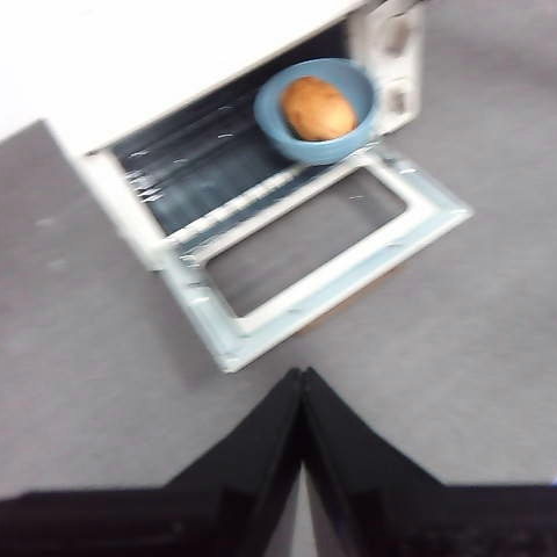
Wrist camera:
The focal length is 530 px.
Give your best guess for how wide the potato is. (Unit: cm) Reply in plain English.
The potato has a width of 6.1 cm.

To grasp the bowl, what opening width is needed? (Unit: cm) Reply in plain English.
To grasp the bowl, the gripper must open about 11.7 cm.

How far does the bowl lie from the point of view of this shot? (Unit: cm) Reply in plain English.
In this image, the depth of the bowl is roughly 53.8 cm.

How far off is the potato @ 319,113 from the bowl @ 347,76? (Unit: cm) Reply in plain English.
The vector from the bowl @ 347,76 to the potato @ 319,113 has a length of 5.1 cm.

